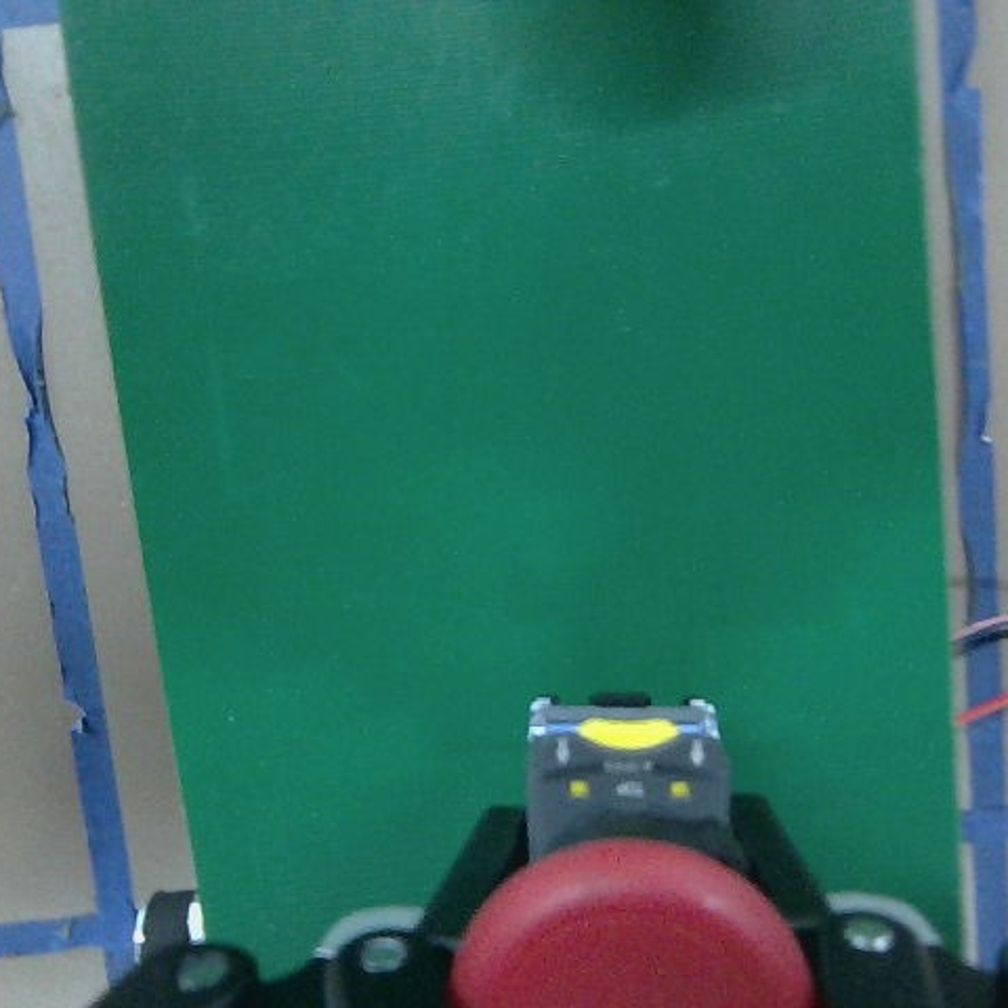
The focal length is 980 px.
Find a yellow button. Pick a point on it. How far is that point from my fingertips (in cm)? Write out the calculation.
Where the fingertips would meet: at (617, 855), depth ≈ 16.0 cm
Yellow button: at (647, 733), depth ≈ 15.4 cm
Ahead = object depth - fingertip depth = 15.4 - 16.0 = -0.6 cm
Right of the fingertips ≈ 0.4 cm
Down from the fingertips ≈ -2.1 cm
Distance = √(ahead² + right² + down²) = √((-0.6)² + 0.4² + (-2.1)²) = 2.2 cm
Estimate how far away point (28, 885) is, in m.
0.26
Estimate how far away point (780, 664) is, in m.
0.18
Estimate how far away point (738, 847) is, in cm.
13.9
